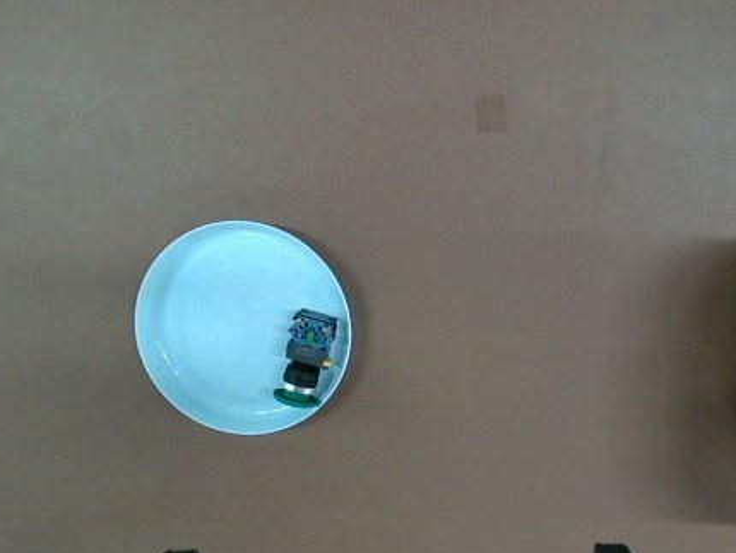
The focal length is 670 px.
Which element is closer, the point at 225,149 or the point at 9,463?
the point at 225,149

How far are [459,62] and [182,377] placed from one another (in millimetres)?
358

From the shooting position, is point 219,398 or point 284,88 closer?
point 284,88

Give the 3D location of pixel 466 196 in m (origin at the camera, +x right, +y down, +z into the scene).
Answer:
(0.082, -0.066, 0.548)

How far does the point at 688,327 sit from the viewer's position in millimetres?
535

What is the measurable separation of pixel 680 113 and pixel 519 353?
236mm

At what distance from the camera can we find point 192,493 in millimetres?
620

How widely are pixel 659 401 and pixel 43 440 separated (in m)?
0.555

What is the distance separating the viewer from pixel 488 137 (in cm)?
53.9

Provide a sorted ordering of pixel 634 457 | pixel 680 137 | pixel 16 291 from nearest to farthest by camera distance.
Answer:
pixel 680 137
pixel 634 457
pixel 16 291

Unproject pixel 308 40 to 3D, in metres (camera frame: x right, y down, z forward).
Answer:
(-0.046, -0.190, 0.550)

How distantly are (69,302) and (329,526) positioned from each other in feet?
1.000

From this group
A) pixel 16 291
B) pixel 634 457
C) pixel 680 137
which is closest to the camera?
pixel 680 137

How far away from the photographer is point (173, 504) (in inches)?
24.55

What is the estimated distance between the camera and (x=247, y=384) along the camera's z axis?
595 mm

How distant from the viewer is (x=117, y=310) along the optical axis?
0.605 metres

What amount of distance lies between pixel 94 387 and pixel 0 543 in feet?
0.615

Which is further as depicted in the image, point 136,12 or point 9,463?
point 9,463

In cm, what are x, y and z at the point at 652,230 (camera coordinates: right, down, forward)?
(23.6, -3.9, 52.9)

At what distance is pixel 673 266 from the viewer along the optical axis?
53.0cm

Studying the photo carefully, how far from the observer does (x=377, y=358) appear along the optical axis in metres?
0.577

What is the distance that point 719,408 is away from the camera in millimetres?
540

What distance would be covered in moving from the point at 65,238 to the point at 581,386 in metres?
0.462
